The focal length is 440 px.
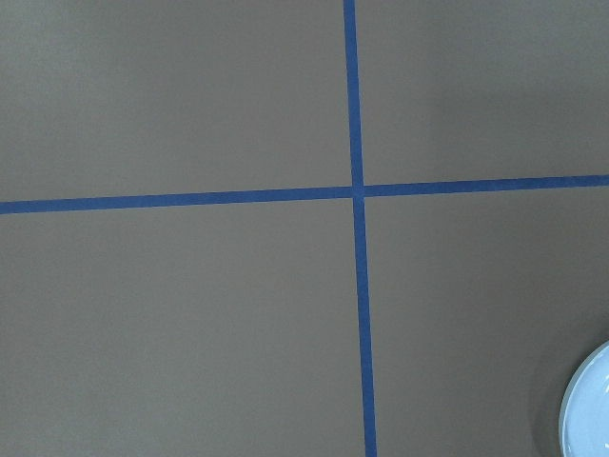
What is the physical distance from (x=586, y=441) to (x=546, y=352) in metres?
0.081

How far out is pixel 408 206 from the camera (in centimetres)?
38.4

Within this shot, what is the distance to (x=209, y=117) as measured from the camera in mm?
379

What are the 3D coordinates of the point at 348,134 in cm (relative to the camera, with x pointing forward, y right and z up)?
(38.2, 3.8, 8.3)

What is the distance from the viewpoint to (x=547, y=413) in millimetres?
390

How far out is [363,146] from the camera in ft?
1.255

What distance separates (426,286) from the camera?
386mm

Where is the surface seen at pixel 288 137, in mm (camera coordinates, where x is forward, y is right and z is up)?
(381, -14, 80)

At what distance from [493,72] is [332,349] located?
27.9 centimetres

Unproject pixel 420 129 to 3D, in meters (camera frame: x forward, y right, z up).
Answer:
(0.384, 0.100, 0.087)

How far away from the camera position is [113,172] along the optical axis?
37.8 cm

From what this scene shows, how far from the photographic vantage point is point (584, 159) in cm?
38.7

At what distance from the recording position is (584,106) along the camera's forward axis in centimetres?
38.6

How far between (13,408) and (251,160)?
29.6 centimetres

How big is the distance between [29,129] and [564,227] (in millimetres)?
470

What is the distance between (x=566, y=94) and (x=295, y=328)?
1.028 feet

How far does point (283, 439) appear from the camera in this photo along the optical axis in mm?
384

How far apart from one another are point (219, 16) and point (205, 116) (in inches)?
3.39
